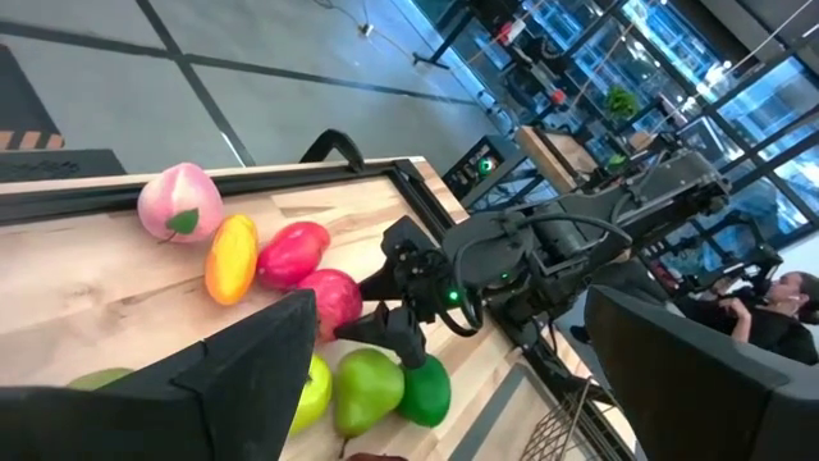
1. The green pear at <367, 386>, left or right of the fingertips, and how much, in millimeters? Leave out the unit. Positive means right.
-59
2. Tell me the distance from the viewpoint to the green pear at <367, 386>. (in millimeters) Leave out the unit.
429
